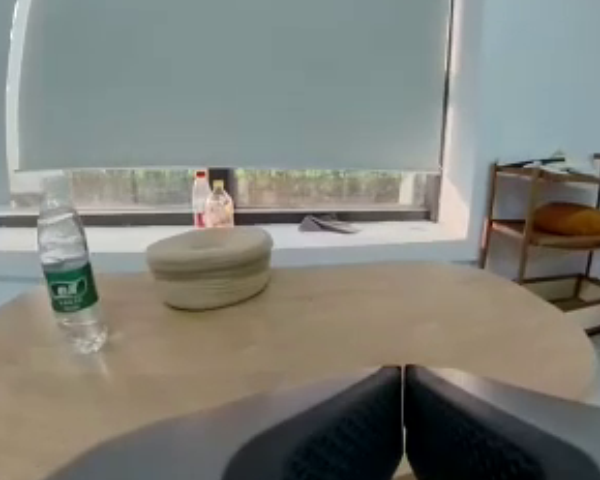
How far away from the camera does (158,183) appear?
1.419m

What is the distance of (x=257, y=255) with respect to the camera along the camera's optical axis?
584 mm

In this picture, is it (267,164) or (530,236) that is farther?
(267,164)

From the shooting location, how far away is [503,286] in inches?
22.54

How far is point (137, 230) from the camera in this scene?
1374 mm

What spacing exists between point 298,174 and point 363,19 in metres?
0.739

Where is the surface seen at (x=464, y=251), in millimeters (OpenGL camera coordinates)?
(681, -59, -1190)

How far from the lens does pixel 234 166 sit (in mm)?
1275

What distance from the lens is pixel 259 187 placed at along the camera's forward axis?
1448 millimetres

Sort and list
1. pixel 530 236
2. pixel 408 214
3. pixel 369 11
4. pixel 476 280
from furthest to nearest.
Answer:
pixel 408 214 → pixel 369 11 → pixel 530 236 → pixel 476 280

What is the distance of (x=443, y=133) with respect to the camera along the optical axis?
1.274 meters

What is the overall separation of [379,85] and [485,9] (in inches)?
21.77

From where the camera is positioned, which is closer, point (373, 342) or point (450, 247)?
point (373, 342)

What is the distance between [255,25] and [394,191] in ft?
3.190

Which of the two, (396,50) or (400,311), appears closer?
(400,311)

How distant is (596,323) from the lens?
3.165 feet

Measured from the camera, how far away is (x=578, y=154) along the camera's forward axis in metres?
1.090

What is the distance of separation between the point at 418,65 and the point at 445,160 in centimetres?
45.9

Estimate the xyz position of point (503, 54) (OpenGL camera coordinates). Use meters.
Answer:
(0.782, 0.766, -0.948)

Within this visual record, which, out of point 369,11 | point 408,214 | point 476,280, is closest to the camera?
point 476,280

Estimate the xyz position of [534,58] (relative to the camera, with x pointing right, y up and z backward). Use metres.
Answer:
(0.966, 0.799, -0.953)

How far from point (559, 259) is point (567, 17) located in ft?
4.143

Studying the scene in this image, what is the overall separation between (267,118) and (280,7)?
0.459 meters
